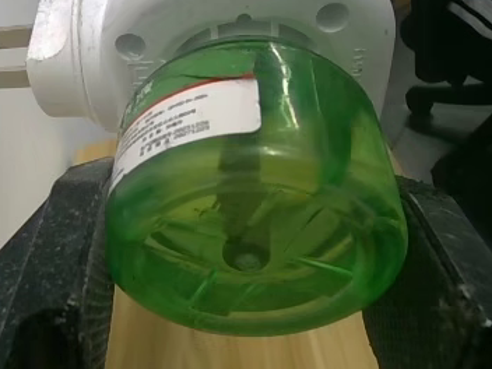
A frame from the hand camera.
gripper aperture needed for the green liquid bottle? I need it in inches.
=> 1.5 inches, roughly.
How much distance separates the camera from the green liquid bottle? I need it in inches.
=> It's roughly 2.7 inches from the lens.
